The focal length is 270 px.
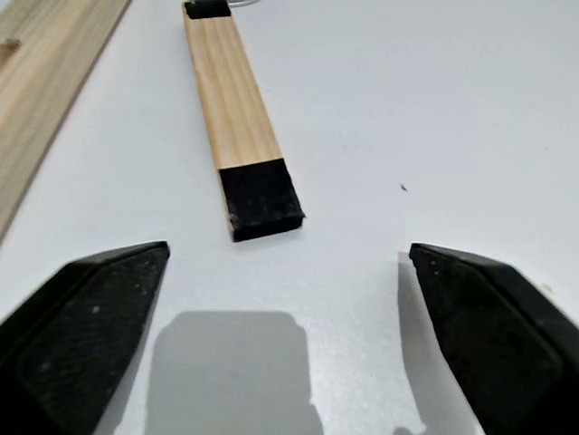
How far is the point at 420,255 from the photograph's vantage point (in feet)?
0.28

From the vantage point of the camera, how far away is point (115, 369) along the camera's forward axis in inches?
2.80

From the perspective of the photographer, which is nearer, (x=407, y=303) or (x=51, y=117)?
(x=407, y=303)

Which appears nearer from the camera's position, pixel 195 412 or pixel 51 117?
pixel 195 412

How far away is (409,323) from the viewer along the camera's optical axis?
0.324ft

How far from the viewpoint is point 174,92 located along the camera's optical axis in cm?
14.7

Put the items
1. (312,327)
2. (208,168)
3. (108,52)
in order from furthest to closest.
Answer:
(108,52)
(208,168)
(312,327)

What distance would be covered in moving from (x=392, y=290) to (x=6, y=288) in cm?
14.2

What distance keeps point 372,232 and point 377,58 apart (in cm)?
11.4

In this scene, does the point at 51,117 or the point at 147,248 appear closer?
the point at 147,248

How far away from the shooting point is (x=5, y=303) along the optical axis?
0.316 ft

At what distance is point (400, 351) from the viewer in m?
0.10

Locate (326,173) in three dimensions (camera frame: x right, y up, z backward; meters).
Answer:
(0.017, 0.027, -0.125)

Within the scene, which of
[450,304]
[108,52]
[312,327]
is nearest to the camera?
[450,304]

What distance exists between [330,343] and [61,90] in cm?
17.6

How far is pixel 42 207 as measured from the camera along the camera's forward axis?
0.11 meters

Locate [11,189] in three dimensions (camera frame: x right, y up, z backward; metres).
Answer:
(-0.116, 0.018, -0.113)

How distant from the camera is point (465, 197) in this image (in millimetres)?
123

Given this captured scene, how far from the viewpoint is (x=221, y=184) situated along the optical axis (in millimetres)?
115

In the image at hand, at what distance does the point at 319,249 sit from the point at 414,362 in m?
0.05

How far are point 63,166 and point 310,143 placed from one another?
0.11m

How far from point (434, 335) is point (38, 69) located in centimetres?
21.9

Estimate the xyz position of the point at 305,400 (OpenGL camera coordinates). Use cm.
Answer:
(0.5, -5.3, -8.7)
